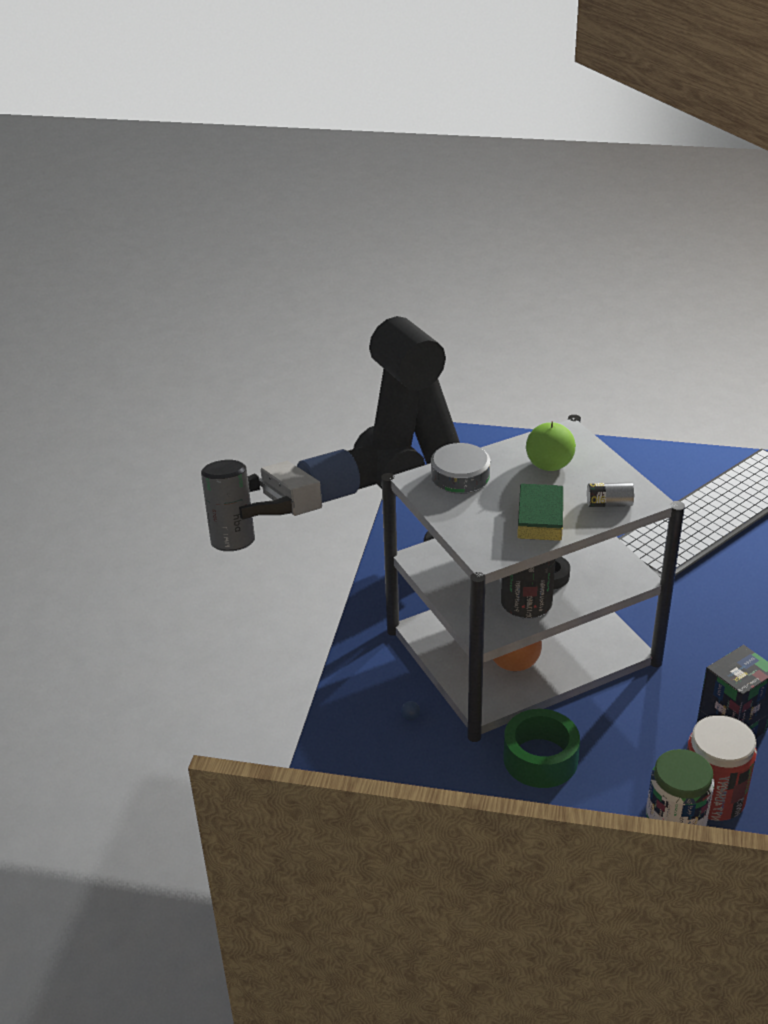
[request] Determine whether point <601, 278> is located at a distance greater than 8 meters from the camera.
A: No
B: Yes
[reply] A
[request] the depth at the box at <737, 689>?
A: 5.7 meters
B: 3.1 meters
C: 1.7 meters
[reply] C
[request] What is the depth value of the jar at <680, 788>?
A: 3.3 meters
B: 1.6 meters
C: 6.8 meters
D: 0.8 meters
[reply] B
[request] When you look at this picture and think about how far things are from the camera, which would you say is nearer, the can at <460, 468> or point <179, 429>?
A: point <179, 429>
B: the can at <460, 468>
[reply] B
[request] Which is the more faraway one, point <78, 582> or point <473, 657>?
A: point <473, 657>
B: point <78, 582>
[reply] B
